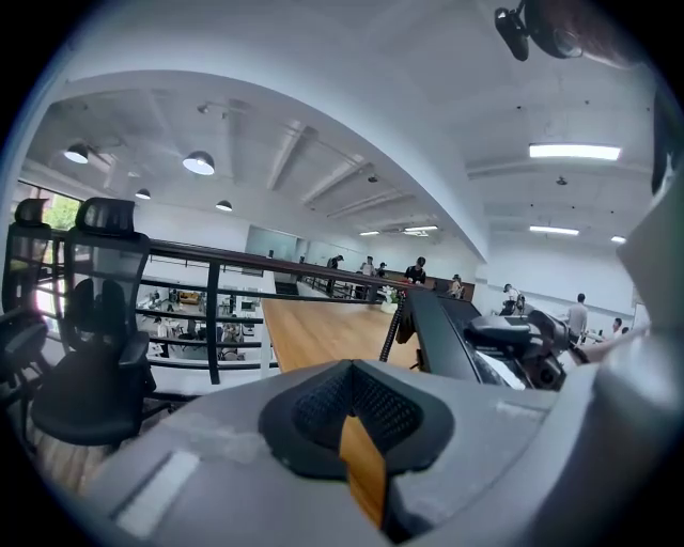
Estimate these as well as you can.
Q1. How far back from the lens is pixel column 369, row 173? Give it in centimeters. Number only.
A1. 373.9

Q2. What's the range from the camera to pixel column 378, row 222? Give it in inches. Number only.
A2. 248.0

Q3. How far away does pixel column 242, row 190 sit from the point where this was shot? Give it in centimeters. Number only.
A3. 517.1

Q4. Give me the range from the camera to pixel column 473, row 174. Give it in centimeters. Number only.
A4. 249.5

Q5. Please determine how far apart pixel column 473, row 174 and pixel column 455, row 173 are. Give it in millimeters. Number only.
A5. 646

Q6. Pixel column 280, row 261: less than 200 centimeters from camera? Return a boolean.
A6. True

